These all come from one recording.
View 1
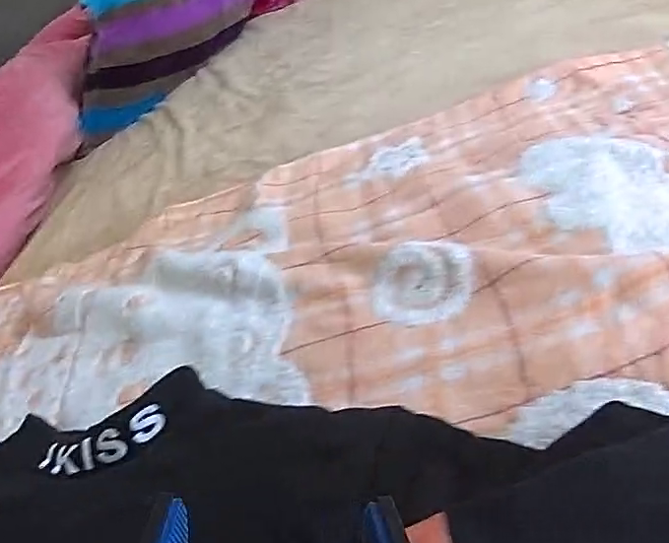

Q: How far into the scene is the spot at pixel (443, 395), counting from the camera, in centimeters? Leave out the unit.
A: 26.1
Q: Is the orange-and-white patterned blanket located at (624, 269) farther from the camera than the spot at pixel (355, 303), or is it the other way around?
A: spot at pixel (355, 303)
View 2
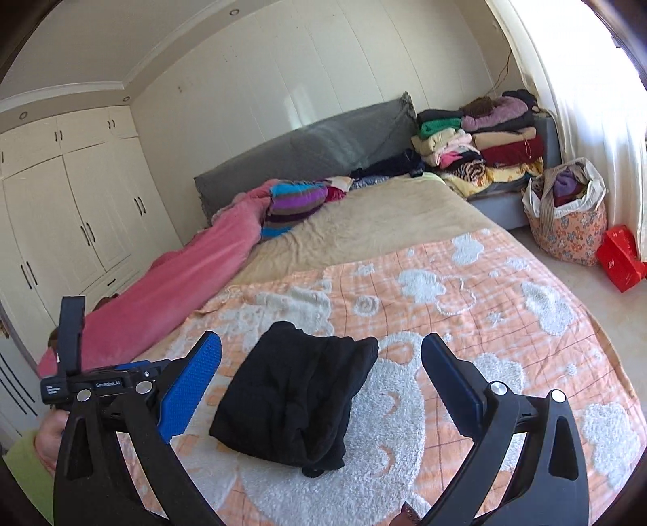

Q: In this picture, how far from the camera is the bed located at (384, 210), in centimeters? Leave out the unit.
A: 106.6
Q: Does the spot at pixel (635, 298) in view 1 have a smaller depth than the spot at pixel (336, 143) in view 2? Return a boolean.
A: True
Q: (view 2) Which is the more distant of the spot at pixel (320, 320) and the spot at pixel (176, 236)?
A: spot at pixel (176, 236)
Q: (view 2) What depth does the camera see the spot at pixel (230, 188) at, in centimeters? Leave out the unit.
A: 214.9
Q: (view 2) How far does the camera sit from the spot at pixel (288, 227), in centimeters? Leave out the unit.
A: 133.0
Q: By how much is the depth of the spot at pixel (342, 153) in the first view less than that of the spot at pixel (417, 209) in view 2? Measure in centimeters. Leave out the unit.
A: 42.8
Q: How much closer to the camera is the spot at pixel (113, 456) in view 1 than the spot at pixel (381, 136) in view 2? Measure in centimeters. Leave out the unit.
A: 145.8
